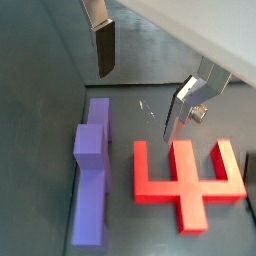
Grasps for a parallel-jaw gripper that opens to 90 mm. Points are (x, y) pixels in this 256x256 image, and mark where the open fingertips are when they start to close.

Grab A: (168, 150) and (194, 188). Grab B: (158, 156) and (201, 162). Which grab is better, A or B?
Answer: B

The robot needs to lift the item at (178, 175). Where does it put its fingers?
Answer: [[162, 168], [198, 168]]

